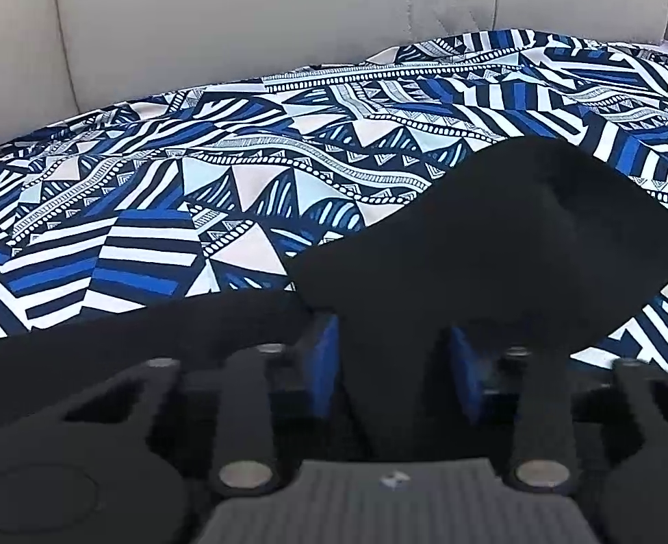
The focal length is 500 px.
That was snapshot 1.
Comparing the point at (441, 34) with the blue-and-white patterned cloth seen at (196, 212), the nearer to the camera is the blue-and-white patterned cloth seen at (196, 212).
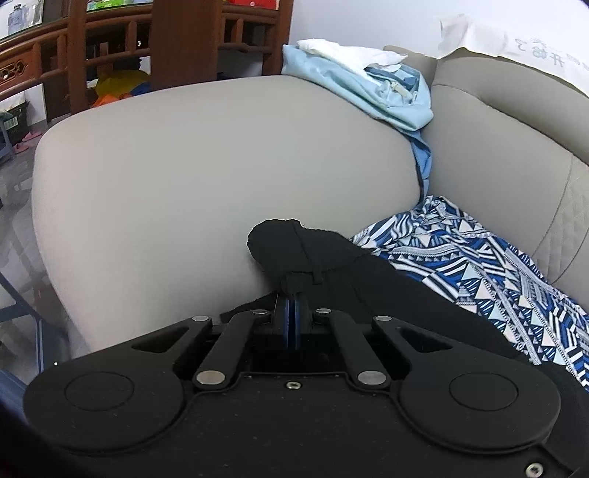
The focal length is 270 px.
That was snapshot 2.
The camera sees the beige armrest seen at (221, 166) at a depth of 0.256 m.
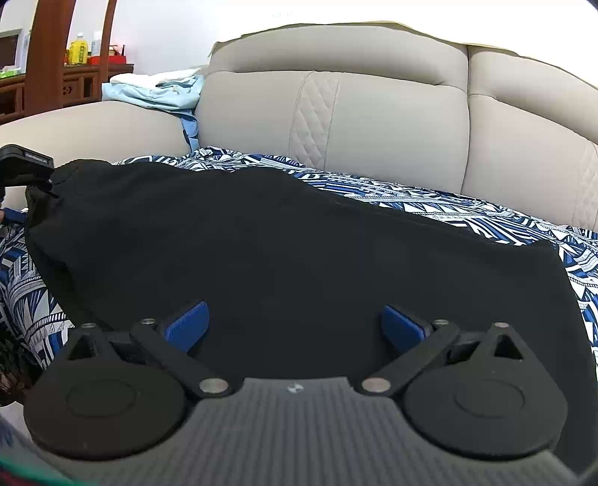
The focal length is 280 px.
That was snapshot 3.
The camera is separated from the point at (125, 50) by 1.073 m.
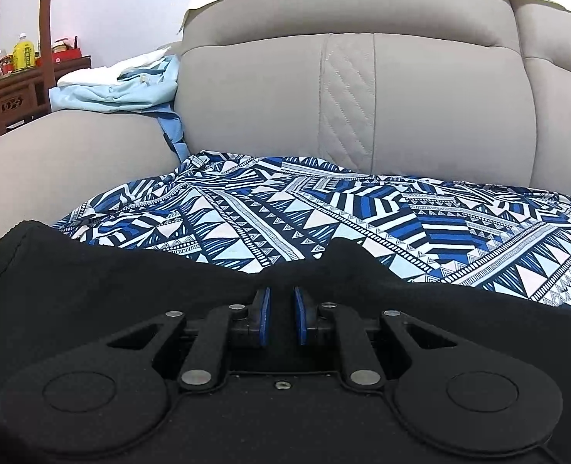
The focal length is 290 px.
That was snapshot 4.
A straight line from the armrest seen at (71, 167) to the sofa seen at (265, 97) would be 0.329 m long.
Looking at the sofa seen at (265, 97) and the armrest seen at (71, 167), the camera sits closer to the armrest.
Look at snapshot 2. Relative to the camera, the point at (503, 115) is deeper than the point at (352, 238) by 0.053 m.
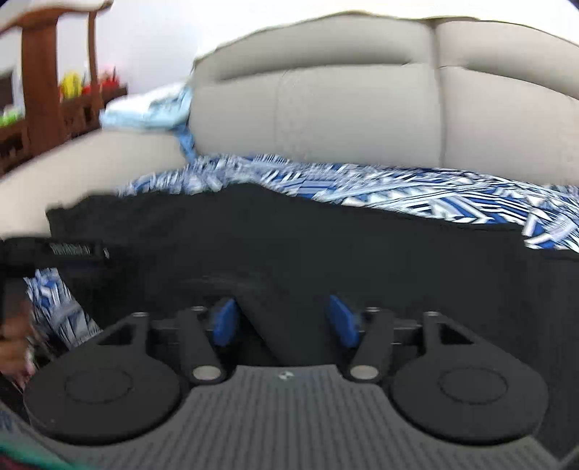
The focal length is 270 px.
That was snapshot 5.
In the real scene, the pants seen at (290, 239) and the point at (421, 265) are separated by 0.108 m, point to point.
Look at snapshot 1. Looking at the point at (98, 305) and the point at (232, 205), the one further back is the point at (232, 205).
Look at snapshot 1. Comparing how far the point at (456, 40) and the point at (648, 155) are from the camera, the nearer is the point at (648, 155).
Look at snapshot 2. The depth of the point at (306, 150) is 0.318 m.
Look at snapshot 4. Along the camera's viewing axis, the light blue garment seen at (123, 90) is 0.454 m out.
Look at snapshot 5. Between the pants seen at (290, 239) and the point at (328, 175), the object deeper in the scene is the point at (328, 175).
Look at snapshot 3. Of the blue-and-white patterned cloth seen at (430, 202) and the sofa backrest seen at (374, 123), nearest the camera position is the blue-and-white patterned cloth.
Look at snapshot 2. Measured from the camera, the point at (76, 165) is 0.188 m away.
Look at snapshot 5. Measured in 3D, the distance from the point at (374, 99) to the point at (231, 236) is 0.452 m.
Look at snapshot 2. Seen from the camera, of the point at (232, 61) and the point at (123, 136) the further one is the point at (232, 61).
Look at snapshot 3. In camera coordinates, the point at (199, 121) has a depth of 0.669 m.
